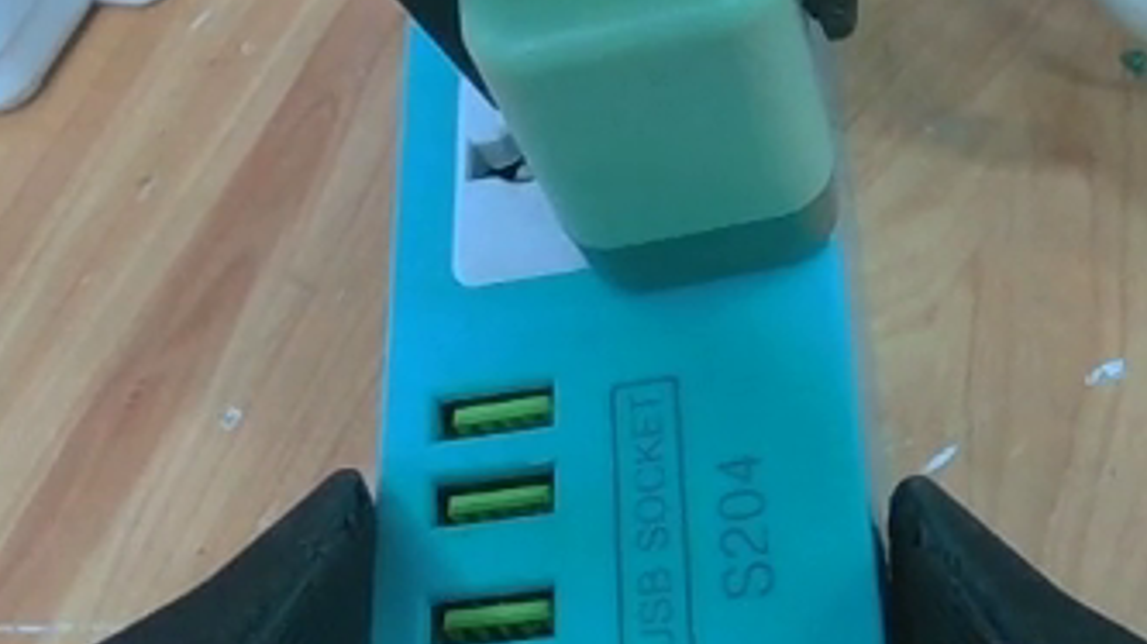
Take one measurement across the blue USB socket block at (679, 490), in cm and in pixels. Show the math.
Actual span ≈ 4.6 cm
Edge pixels: (380, 490), (873, 490)
Span in the image = 873 − 380 = 493 px
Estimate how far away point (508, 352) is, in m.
0.146
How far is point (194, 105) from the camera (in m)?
0.228
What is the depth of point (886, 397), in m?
0.175
